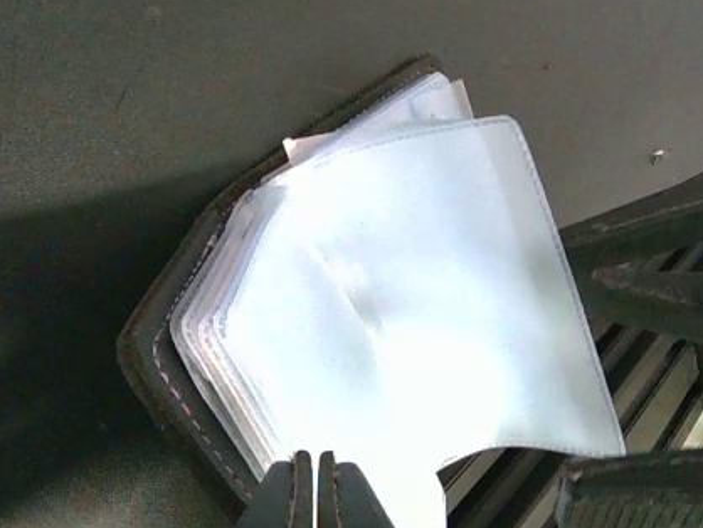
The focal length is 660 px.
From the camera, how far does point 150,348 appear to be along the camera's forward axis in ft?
0.30

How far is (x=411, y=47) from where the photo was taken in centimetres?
19.4

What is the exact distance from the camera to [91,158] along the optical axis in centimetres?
12.8

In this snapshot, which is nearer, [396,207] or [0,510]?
[0,510]

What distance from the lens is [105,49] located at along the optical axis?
0.13 metres

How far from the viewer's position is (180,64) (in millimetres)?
141

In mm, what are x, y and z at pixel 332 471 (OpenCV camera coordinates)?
(-3, 27, 85)

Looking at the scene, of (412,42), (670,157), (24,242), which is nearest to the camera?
(24,242)

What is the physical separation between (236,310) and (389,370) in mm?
62

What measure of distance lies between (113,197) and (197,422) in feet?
0.19

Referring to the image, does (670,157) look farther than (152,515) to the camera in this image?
Yes

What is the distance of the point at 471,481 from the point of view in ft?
0.72

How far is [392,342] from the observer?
15.6 centimetres

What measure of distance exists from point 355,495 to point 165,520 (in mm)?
77

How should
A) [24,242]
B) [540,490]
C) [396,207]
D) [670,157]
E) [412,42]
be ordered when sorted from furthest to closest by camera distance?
[670,157] > [540,490] > [412,42] > [396,207] > [24,242]

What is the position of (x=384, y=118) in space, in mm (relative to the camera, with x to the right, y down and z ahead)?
(8, -38, 173)

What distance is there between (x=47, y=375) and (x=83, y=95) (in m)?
0.06

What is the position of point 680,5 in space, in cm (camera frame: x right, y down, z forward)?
(16.2, -12.7, 33.3)

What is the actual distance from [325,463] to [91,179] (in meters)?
0.08

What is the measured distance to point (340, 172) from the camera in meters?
0.15

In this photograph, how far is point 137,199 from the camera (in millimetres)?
134

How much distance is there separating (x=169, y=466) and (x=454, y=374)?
0.07m

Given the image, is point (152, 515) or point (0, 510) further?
point (152, 515)
